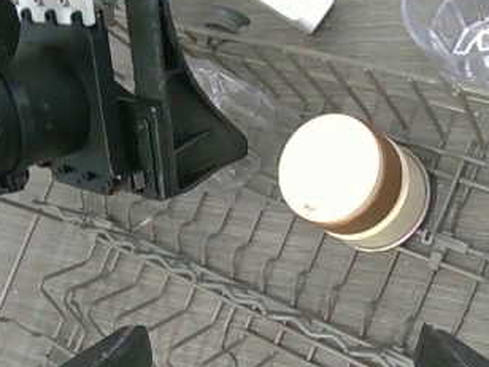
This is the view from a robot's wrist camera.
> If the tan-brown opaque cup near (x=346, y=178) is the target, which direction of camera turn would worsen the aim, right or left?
Left
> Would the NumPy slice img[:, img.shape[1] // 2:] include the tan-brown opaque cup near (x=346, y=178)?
Yes
